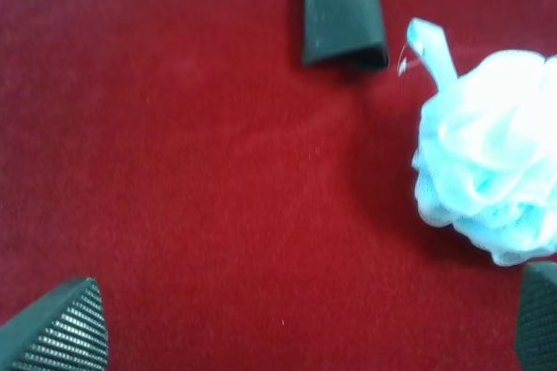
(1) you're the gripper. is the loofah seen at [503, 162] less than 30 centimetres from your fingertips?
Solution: Yes
